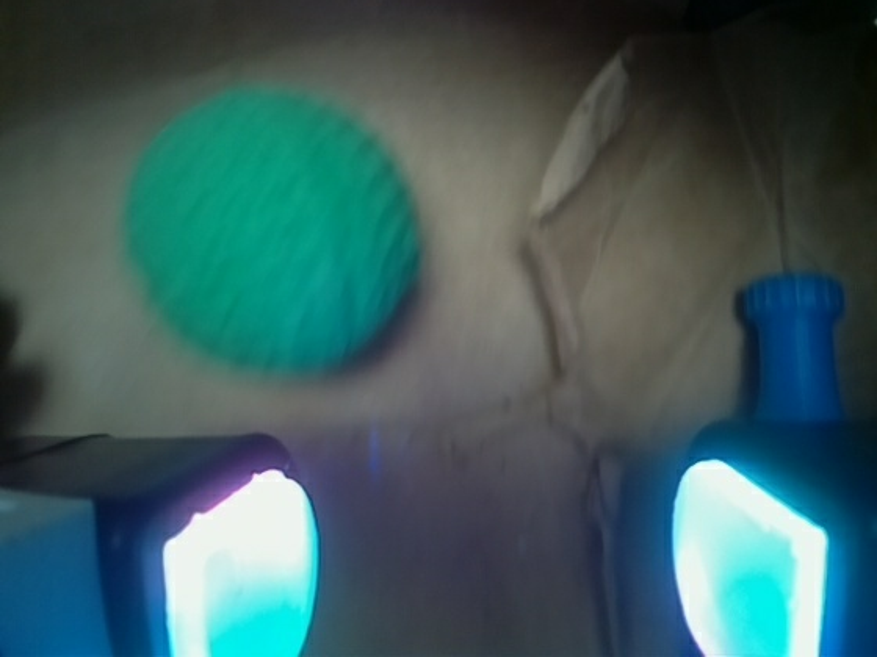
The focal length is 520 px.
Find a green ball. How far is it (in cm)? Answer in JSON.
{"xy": [273, 238], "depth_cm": 9.1}
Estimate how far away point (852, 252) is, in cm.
9.9
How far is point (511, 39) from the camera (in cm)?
10.2
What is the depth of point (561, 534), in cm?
9.5
